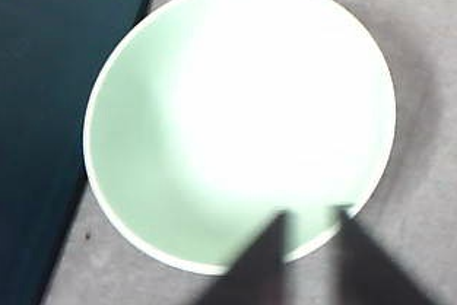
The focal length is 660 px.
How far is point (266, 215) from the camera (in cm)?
32.2
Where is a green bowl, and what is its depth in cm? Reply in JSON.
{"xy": [241, 108], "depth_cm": 34.8}
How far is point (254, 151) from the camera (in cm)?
33.7
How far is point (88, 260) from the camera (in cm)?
32.1
